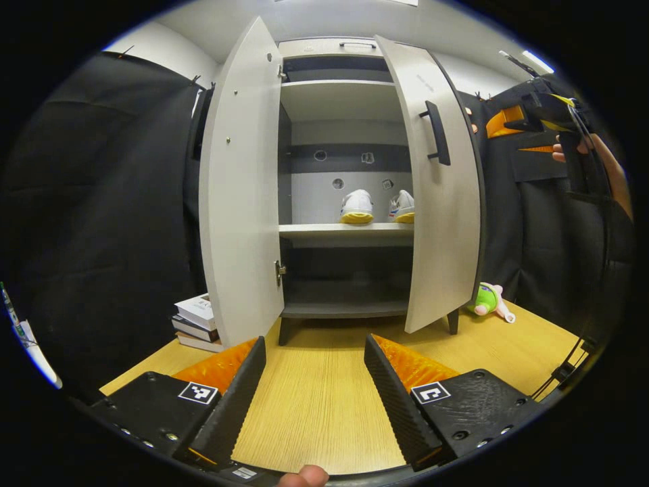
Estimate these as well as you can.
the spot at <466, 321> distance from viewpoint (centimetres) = 48.8
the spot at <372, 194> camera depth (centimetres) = 69.0
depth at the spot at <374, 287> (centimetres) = 55.8
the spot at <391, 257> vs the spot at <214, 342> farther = spot at <391, 257>
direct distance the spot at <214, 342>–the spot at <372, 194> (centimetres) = 67.1
